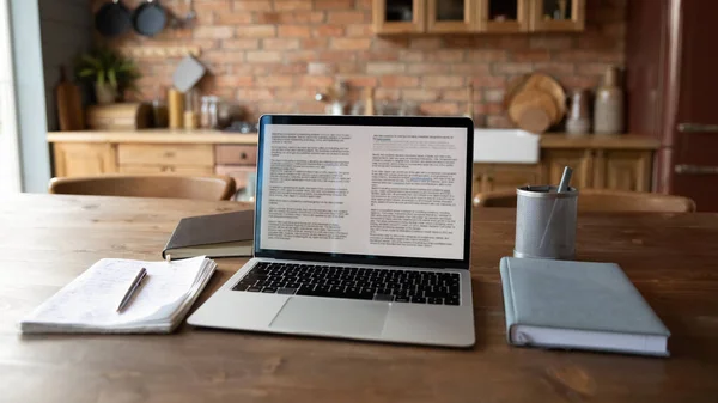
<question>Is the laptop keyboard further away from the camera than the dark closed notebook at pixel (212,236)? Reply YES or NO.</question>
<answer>NO</answer>
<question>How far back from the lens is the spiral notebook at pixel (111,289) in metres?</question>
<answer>1.22 meters</answer>
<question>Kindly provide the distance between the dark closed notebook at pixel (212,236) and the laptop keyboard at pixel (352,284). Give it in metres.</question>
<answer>0.28 meters</answer>
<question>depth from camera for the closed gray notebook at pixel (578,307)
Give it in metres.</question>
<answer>1.11 meters</answer>
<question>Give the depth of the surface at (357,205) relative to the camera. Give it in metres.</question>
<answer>1.34 meters</answer>
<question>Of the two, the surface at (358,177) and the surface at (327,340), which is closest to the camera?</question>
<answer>The surface at (327,340)</answer>
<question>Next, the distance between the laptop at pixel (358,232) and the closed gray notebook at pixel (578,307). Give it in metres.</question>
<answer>0.34 meters</answer>
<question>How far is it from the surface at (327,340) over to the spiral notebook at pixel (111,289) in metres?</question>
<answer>0.29 meters</answer>
